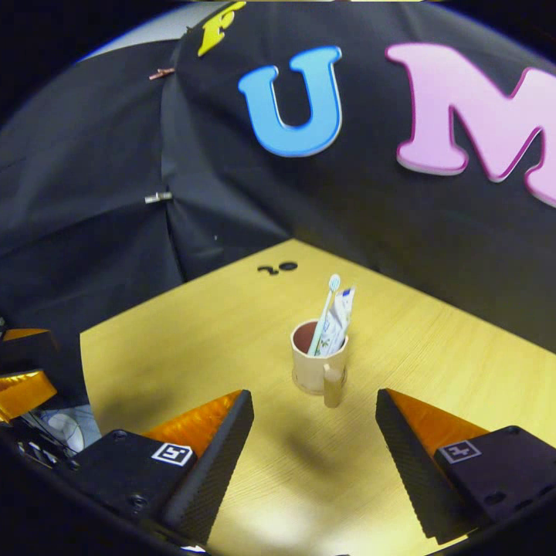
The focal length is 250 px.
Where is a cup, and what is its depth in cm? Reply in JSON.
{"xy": [308, 365], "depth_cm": 30.2}
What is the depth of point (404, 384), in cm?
34.6
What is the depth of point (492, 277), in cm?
38.2
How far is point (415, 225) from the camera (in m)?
0.443
